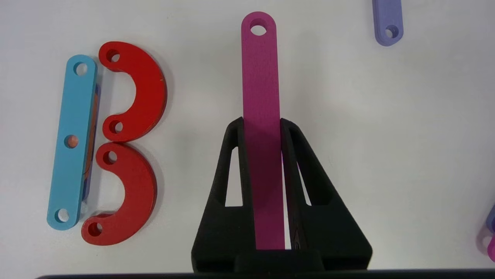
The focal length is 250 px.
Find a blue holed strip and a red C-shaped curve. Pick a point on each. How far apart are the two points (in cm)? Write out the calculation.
Blue holed strip: pixel (79, 84), depth ≈ 17.0 cm
Red C-shaped curve: pixel (134, 63), depth ≈ 17.6 cm
Difference across the image ≈ 3.9 cm
Depth difference = 17.6 − 17.0 = 0.6 cm
Total distance = √(difference across the image² + depth difference²) = √(3.9² + 0.6²) = 3.9 cm
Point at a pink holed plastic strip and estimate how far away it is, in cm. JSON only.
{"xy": [260, 64], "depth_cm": 12.3}
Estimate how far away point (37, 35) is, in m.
0.18
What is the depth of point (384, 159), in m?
0.18
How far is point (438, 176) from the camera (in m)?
0.18
